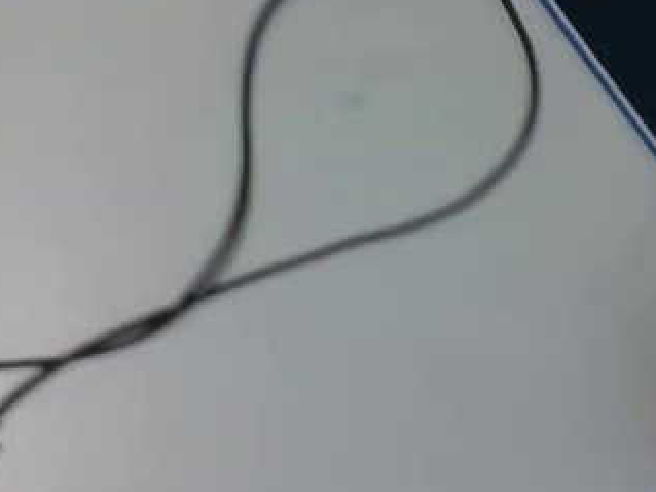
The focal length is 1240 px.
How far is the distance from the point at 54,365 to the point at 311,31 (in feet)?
0.440

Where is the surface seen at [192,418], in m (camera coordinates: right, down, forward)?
(-0.042, 0.054, 0.403)

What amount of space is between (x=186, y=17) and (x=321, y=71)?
4.8cm

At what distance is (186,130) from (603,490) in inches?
7.02

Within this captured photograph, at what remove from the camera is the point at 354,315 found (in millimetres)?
405

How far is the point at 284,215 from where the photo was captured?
1.341ft

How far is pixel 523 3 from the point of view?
1.354 feet

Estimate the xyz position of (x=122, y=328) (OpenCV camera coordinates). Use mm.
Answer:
(-64, 26, 406)

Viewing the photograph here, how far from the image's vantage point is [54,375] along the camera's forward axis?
40.6 cm

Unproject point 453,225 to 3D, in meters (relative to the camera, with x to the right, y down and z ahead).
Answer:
(0.041, -0.007, 0.407)

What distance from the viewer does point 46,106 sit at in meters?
0.414

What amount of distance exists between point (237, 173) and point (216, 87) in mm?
30

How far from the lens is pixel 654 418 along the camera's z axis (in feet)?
1.317

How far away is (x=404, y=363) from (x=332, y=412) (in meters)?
0.028

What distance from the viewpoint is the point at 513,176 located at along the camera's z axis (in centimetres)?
40.8

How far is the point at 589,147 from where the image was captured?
40.9cm

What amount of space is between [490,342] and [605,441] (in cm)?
4.9

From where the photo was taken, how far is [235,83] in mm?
413
